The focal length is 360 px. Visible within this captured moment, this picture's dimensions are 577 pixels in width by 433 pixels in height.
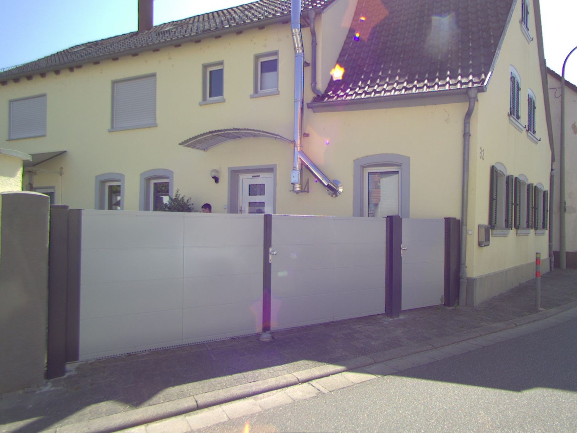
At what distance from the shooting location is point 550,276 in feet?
31.6

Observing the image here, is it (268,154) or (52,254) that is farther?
(268,154)

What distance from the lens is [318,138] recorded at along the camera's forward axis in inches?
310

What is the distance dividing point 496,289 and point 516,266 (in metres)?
2.13

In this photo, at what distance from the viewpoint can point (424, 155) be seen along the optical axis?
687 cm

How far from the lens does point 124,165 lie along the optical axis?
10022 mm

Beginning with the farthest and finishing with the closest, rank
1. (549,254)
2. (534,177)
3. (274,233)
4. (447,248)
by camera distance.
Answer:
(549,254) > (534,177) > (447,248) > (274,233)

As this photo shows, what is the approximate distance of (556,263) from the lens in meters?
12.4

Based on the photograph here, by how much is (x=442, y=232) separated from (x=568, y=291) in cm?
368

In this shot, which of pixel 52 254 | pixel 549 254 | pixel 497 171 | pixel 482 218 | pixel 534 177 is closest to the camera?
pixel 52 254

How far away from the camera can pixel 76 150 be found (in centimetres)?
1077

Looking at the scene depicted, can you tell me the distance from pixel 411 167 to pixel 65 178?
9974 mm

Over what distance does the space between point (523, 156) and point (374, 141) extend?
5.26 metres

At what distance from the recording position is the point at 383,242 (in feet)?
18.9

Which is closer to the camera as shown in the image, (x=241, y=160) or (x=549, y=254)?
(x=241, y=160)

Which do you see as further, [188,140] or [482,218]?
[188,140]

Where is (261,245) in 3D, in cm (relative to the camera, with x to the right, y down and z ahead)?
(-34, 37, 470)

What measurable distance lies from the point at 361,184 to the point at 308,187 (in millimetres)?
1154

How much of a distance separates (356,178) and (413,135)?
4.49ft

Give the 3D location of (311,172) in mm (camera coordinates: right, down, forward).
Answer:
(524, -951, 8003)

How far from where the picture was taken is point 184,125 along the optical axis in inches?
363

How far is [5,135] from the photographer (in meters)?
12.1

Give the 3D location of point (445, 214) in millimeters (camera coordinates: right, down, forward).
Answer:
(2875, -26, 6380)
